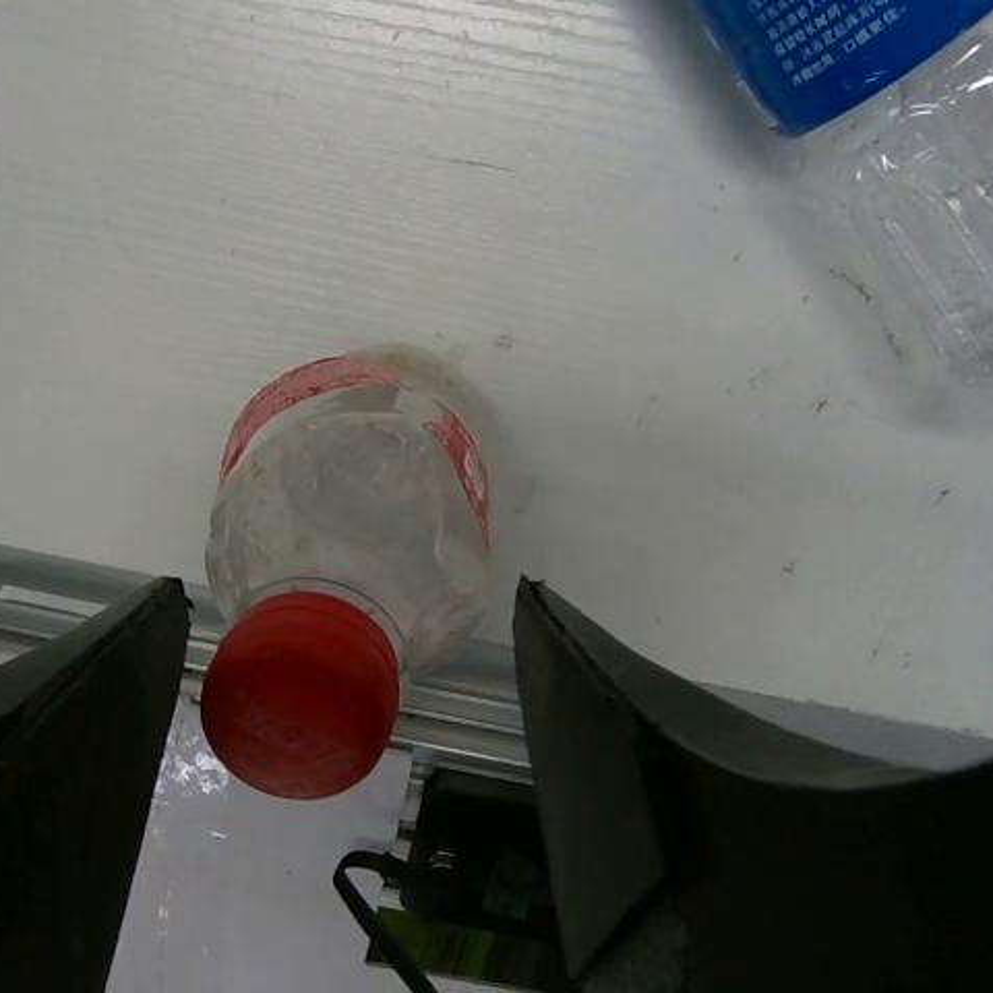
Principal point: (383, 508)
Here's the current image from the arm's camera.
How many mm is the blue label from the camera along each axis? The axes are x right, y up, z backward; give signed x, y, z.
(92, 97, -172)

